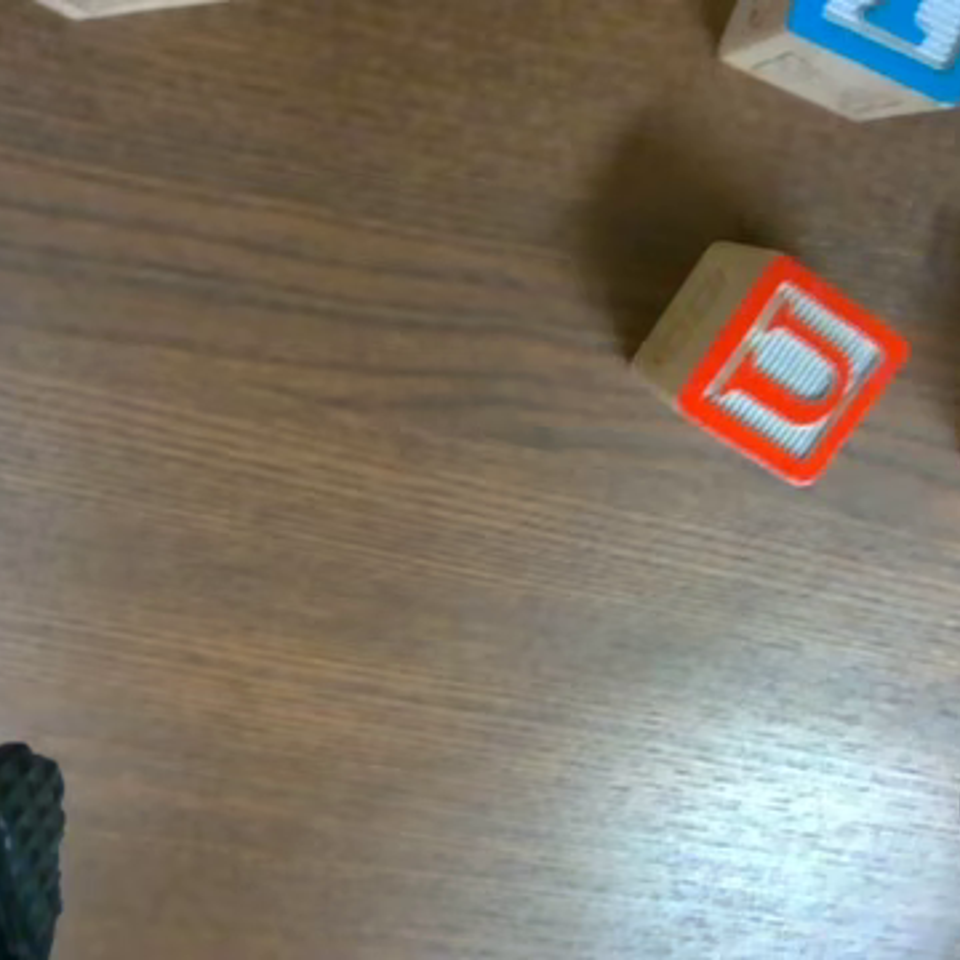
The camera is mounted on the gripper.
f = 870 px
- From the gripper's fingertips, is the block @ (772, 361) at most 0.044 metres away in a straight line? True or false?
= False.
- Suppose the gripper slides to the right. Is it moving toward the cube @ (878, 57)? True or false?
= True.
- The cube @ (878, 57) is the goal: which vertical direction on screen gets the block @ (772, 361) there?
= up
